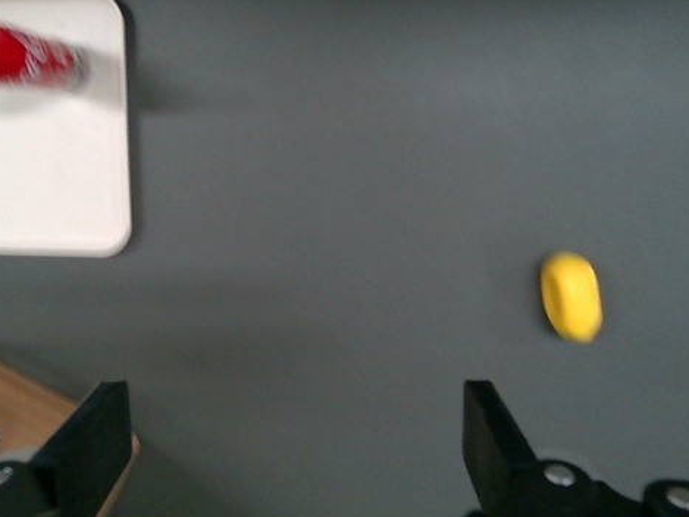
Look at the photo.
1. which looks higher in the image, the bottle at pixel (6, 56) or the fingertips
The bottle at pixel (6, 56).
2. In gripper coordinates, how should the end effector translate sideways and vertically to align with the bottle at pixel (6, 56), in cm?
25.1cm left, 12.8cm up.
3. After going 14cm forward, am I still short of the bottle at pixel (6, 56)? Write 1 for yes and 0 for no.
1
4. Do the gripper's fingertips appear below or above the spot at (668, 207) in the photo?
Below.
